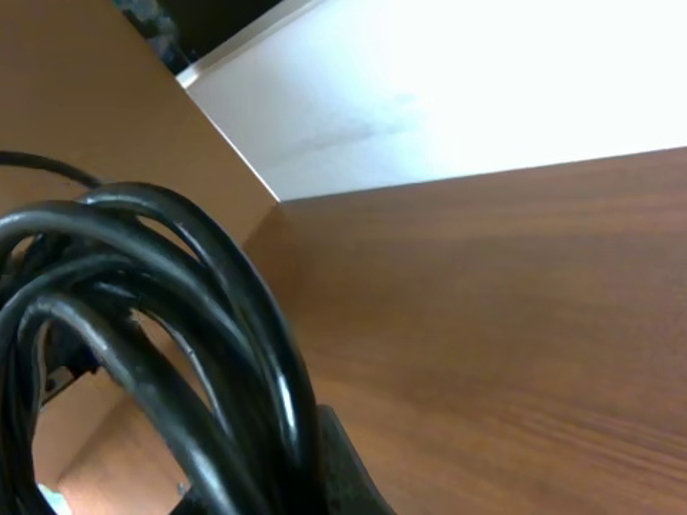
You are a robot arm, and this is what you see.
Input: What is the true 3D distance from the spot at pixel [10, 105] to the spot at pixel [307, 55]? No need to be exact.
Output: 56 cm.
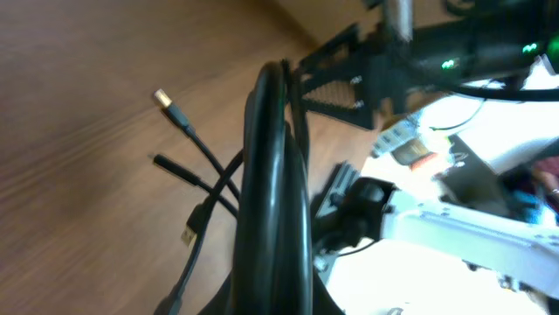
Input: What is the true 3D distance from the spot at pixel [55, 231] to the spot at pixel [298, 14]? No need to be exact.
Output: 82 cm.
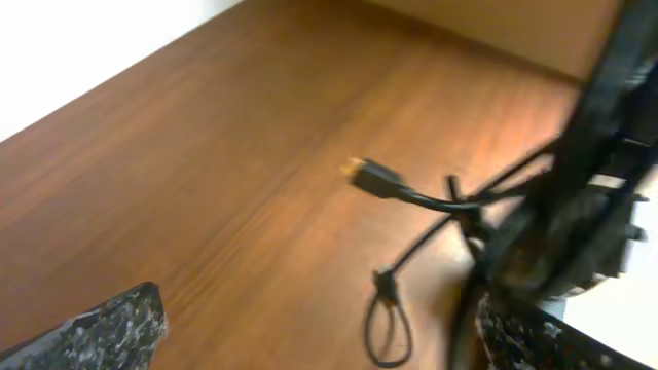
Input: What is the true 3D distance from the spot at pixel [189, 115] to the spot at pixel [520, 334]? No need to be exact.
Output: 59 cm.
